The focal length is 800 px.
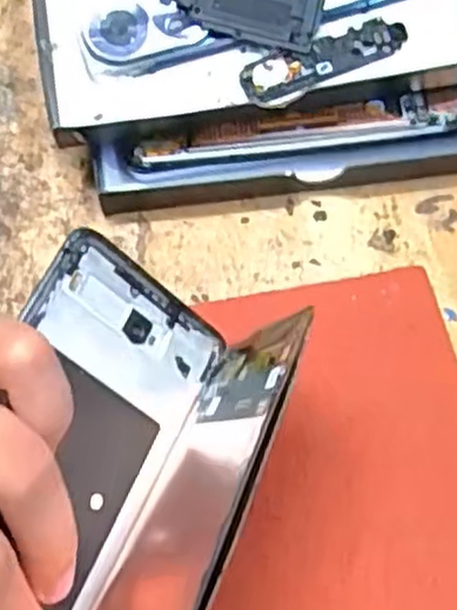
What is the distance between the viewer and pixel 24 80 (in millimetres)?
341

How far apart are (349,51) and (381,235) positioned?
7.6cm

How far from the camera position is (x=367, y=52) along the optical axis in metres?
0.312

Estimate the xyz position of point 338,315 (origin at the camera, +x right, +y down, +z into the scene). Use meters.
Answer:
(0.040, 0.003, 0.290)

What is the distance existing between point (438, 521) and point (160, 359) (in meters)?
0.105

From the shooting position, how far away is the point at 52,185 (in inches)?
12.66

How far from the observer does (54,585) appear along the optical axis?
0.228 m

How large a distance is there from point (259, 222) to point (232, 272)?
2.5 centimetres

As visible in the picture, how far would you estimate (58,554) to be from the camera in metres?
0.222

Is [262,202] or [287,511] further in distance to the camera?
[262,202]

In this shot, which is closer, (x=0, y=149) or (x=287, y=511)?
(x=287, y=511)

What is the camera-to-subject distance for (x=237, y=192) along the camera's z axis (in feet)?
1.016

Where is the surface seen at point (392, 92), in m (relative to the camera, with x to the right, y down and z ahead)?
(0.064, -0.083, 0.303)

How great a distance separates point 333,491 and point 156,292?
0.287 ft

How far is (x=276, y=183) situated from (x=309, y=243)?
27 millimetres

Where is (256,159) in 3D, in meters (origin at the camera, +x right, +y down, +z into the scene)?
(0.011, -0.058, 0.310)

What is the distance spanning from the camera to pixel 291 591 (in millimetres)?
255

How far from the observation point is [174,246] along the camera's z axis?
0.309m

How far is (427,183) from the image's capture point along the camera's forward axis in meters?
0.317

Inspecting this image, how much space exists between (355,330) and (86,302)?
98mm
